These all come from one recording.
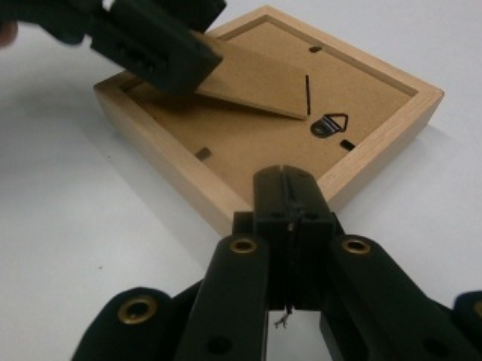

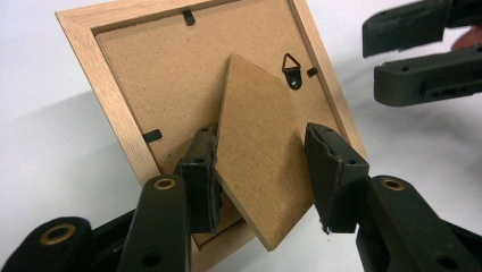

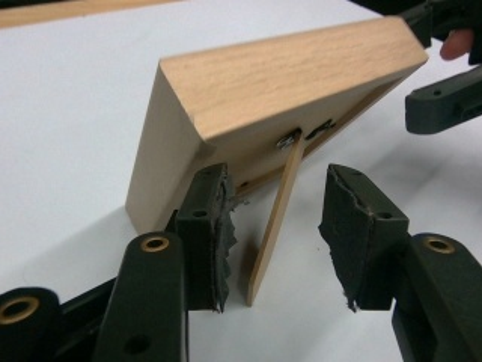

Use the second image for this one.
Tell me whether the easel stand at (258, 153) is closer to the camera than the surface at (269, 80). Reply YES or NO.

YES

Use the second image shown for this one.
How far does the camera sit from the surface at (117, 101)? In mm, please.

Its depth is about 87 mm.

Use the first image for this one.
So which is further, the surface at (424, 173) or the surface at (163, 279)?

The surface at (424, 173) is more distant.

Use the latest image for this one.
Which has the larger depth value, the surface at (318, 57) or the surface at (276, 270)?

It's the surface at (276, 270).

